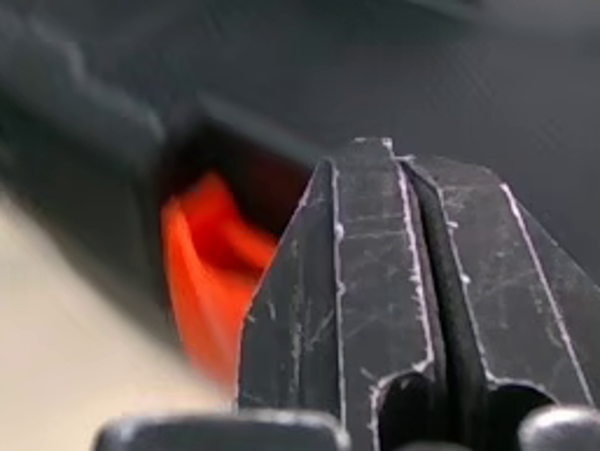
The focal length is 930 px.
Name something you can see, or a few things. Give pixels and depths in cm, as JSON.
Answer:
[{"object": "latch", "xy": [211, 260], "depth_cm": 14.4}]

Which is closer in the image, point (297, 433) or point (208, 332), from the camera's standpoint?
point (297, 433)

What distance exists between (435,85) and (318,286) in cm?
8.0

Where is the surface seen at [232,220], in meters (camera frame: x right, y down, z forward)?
(-0.011, -0.001, 0.147)

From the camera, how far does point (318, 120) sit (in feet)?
0.46

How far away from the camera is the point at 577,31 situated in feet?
0.49

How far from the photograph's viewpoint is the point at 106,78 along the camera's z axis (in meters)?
0.15

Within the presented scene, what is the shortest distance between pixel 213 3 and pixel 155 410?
78 millimetres

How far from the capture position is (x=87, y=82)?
0.15 metres

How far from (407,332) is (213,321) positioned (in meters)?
0.08

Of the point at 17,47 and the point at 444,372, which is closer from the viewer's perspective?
the point at 444,372

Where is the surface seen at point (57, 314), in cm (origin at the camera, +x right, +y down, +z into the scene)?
(-5.2, 1.9, 20.1)

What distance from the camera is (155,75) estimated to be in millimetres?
151

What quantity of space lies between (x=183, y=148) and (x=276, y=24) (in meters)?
0.03

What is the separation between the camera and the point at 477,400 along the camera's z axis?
62mm

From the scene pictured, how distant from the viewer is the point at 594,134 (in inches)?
5.25

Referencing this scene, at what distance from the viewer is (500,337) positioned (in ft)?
0.21

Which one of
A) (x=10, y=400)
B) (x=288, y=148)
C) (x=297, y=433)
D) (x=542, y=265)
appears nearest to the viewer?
(x=297, y=433)
